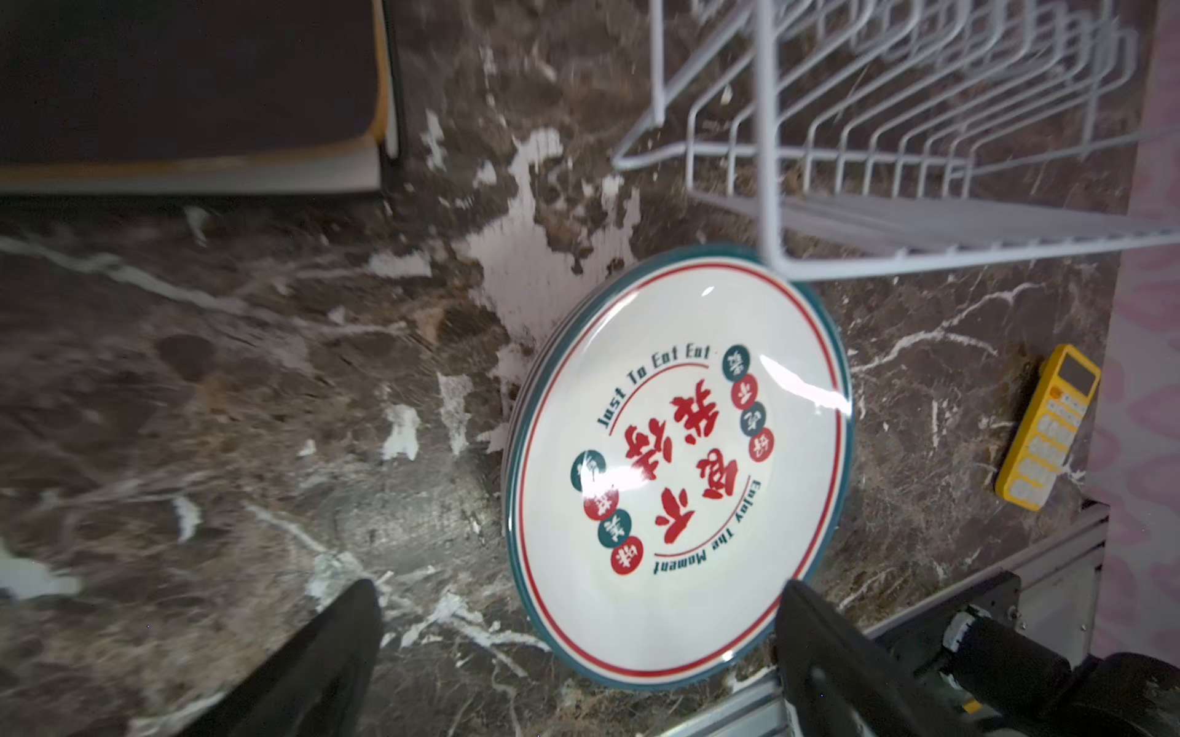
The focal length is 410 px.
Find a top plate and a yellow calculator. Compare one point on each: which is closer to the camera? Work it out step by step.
Top plate: pixel (678, 456), depth: about 21.1 cm
Yellow calculator: pixel (1051, 436), depth: about 38.0 cm
Compare the depths: 21.1 < 38.0
Closer to the camera: top plate
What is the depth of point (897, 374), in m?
0.308
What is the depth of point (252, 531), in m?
0.164
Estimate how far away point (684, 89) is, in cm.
21.1
